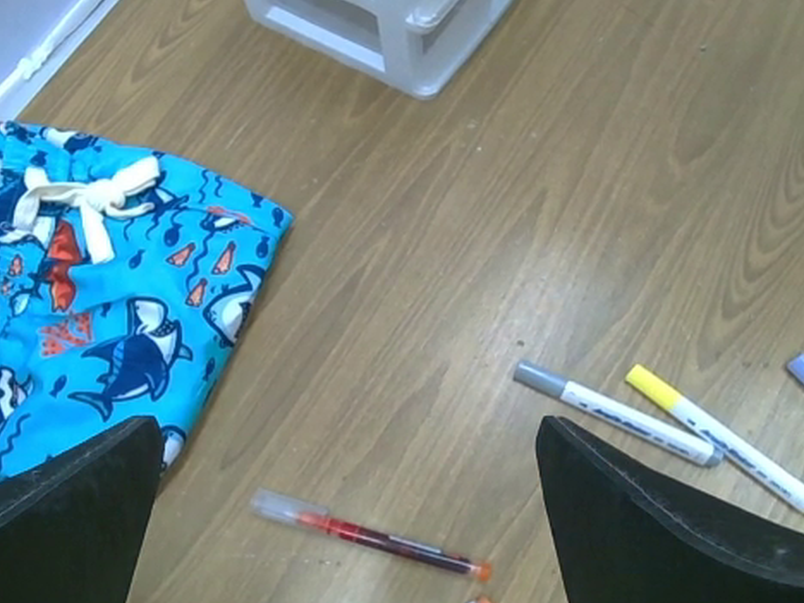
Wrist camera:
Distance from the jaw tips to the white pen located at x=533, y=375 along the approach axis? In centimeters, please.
16.1 cm.
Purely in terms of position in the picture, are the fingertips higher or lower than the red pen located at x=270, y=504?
Higher.
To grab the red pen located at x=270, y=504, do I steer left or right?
Left.
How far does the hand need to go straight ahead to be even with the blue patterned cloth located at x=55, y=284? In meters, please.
0.224 m.
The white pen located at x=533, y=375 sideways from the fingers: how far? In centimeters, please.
Right: 10.0 cm.
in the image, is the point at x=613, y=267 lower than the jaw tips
No.
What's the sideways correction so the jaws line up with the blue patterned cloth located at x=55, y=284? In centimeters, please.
Left: 19.7 cm.
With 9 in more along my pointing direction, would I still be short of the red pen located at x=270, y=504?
No.
